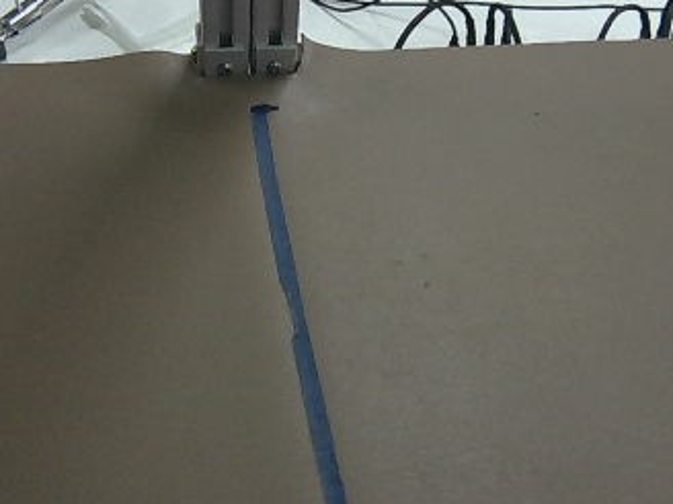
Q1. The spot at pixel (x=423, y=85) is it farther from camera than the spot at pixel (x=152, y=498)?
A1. yep

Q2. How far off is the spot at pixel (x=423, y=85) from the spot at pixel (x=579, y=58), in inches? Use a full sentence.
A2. The direct distance between the spot at pixel (x=579, y=58) and the spot at pixel (x=423, y=85) works out to 4.8 inches.

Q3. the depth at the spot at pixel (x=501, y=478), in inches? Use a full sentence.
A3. The estimated depth of the spot at pixel (x=501, y=478) from the camera is 17.6 inches.

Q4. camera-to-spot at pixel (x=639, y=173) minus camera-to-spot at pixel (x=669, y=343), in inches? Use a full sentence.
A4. The depth of the spot at pixel (x=639, y=173) minus the depth of the spot at pixel (x=669, y=343) comes out to 3.4 inches.

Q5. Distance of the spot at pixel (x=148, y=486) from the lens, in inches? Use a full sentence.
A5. The picture puts the spot at pixel (x=148, y=486) at a depth of 17.0 inches.

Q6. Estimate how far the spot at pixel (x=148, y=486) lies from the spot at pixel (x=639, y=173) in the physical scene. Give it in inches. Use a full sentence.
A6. Taking depth into account, the spot at pixel (x=639, y=173) and the spot at pixel (x=148, y=486) are 13.8 inches apart.

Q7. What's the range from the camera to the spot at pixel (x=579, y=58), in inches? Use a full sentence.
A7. The spot at pixel (x=579, y=58) lies at roughly 26.4 inches from the camera.

